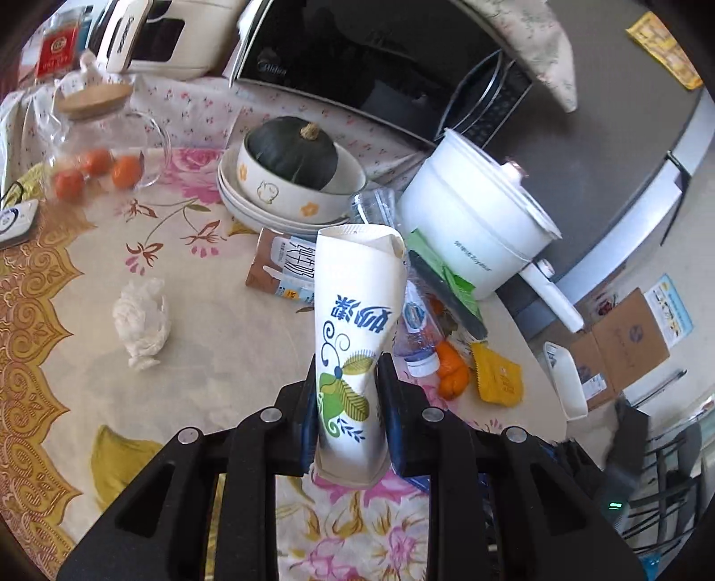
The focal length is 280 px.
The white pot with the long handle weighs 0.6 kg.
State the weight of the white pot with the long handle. 0.6 kg
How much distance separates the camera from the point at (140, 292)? 16.5 cm.
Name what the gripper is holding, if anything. A squashed white paper cup
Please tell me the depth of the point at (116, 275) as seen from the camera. 17.9 cm.
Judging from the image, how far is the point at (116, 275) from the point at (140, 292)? 5.3 cm.
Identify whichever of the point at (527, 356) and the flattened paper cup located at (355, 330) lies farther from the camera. The point at (527, 356).
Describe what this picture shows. A black gripper is over a cluttered table with a floral cloth, where there are stacked bowls, a white pot with a handle, a glass pitcher and various packages, with a microwave behind them.
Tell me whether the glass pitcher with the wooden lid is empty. No, there are some round orange-red items inside it.
